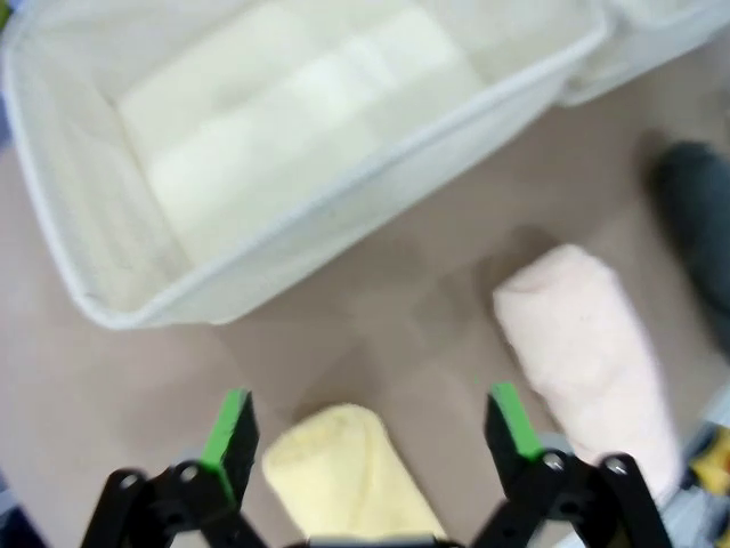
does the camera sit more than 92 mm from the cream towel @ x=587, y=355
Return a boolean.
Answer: True
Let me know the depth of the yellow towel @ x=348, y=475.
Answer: It's about 214 mm away.
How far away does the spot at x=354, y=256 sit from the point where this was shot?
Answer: The depth is 285 mm.
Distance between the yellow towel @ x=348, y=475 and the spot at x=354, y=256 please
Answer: The distance is about 144 mm.
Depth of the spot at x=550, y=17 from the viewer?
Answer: Close to 187 mm.
